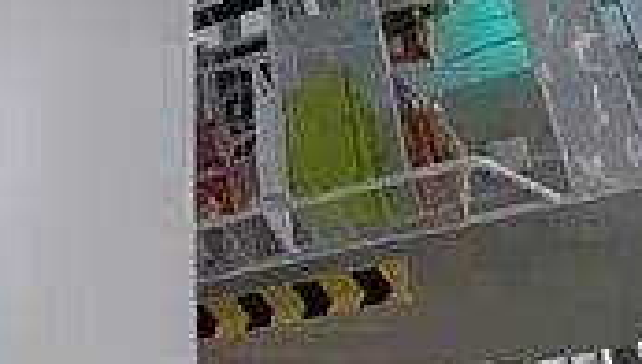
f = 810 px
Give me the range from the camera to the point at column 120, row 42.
Estimated at 26.9 in.

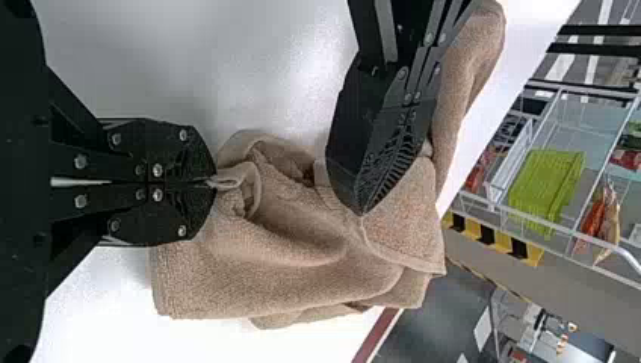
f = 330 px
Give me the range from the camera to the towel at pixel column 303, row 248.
Estimated at 9.3 in.

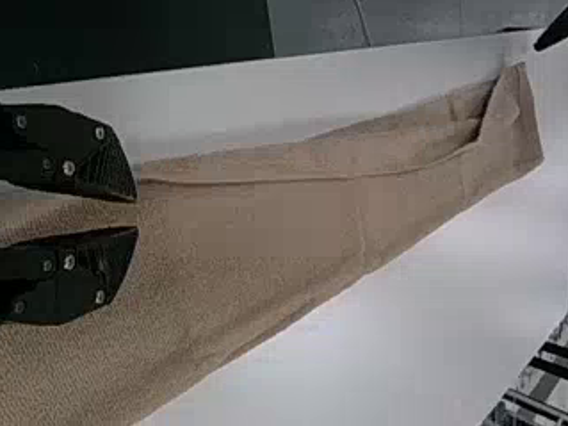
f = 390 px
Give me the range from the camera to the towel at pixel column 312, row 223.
Estimated at 13.5 in.

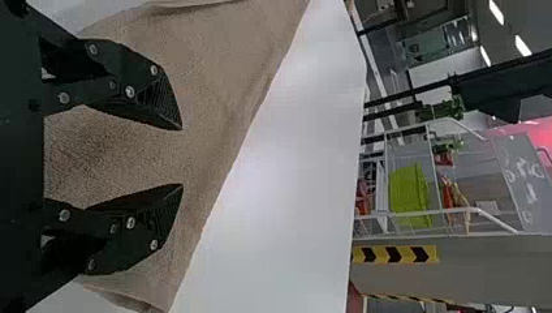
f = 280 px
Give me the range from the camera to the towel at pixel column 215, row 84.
Estimated at 12.8 in.

